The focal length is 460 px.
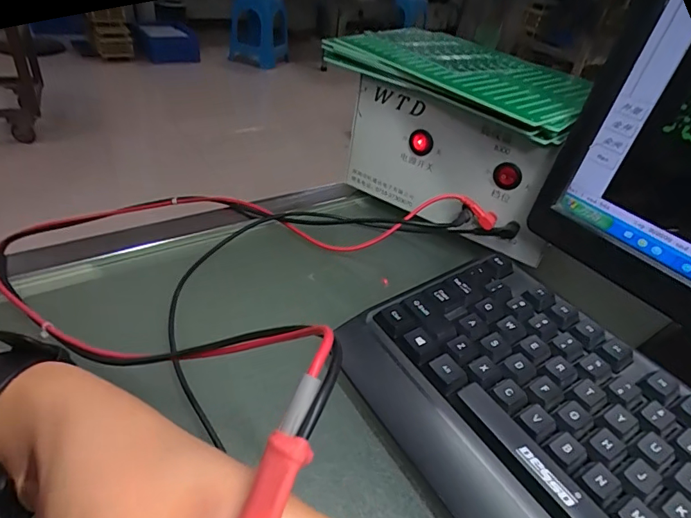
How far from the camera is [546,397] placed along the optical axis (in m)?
0.26

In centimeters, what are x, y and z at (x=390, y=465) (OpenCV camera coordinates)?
(2.5, 11.3, 25.0)

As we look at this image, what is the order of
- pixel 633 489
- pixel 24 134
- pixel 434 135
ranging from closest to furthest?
pixel 633 489 → pixel 434 135 → pixel 24 134

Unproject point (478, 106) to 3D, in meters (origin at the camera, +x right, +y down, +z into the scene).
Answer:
(0.101, -0.116, 0.348)

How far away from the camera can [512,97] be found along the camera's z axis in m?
0.34

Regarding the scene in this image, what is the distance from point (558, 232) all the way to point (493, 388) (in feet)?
0.49

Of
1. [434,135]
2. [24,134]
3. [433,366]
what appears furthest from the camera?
[24,134]

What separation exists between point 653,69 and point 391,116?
0.20 meters

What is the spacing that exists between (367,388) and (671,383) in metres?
0.17

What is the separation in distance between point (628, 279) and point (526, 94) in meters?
0.16

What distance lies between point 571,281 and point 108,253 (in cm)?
38.9

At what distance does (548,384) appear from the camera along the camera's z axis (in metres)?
0.26

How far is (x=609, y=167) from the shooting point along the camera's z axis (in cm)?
30.3

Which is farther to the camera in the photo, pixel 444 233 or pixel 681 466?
pixel 444 233

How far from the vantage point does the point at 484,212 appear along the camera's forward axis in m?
0.40

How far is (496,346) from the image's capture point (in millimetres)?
283

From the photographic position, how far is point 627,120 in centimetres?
29.1

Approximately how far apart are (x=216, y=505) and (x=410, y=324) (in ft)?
0.58

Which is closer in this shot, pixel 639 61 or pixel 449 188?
pixel 639 61

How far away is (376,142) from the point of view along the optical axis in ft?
1.46

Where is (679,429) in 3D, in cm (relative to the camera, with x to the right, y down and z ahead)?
(17.7, 9.0, 24.3)

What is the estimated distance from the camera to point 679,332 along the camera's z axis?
335 millimetres

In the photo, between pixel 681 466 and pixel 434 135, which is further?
pixel 434 135
